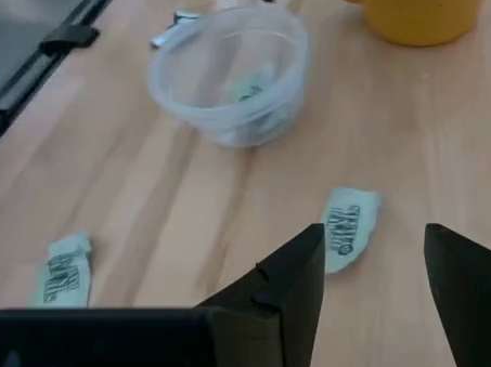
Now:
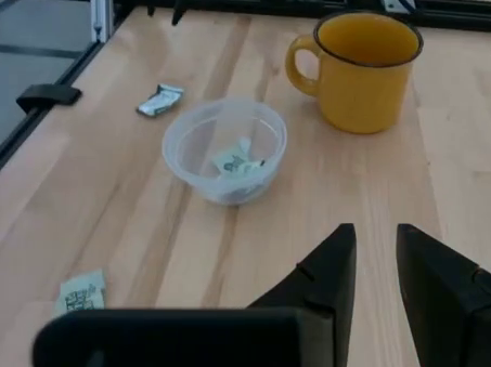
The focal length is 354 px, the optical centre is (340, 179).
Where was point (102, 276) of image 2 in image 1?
[88, 239]
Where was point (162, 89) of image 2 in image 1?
[178, 17]
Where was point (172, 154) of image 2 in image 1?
[160, 81]
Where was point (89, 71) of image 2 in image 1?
[110, 8]
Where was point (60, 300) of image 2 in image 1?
[45, 264]
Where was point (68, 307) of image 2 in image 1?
[51, 274]
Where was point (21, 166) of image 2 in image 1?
[32, 115]
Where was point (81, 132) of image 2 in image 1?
[93, 75]
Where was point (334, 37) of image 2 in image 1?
out of view
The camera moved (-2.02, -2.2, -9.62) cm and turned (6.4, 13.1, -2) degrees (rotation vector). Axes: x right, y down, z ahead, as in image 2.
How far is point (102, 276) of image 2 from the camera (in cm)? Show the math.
In image 1: (88, 239)
Lens distortion: small
Corrected for the turn = (88, 239) rotated by (-6.4, -13.1, 2) degrees = (-75, 287)
Parallax in x = -75 - 102 = -177 px
Pixels from centre = -75 - 340 = -415 px
Depth = (focal length × move right - pixels from centre × move ahead) / parallax = (354 × (-2.02) - (-415) × (-9.62)) / (-177) = (-715.08 - 3992.3) / (-177) = -4707.38 / (-177) = 26.6 cm
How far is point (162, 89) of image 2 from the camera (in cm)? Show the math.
In image 1: (178, 17)
Lens distortion: small
Corrected for the turn = (178, 17) rotated by (-6.4, -13.1, 2) degrees = (84, 36)
Parallax in x = 84 - 162 = -78 px
Pixels from centre = 84 - 340 = -256 px
Depth = (focal length × move right - pixels from centre × move ahead) / parallax = (354 × (-2.02) - (-256) × (-9.62)) / (-78) = (-715.08 - 2462.72) / (-78) = -3177.8 / (-78) = 40.7 cm
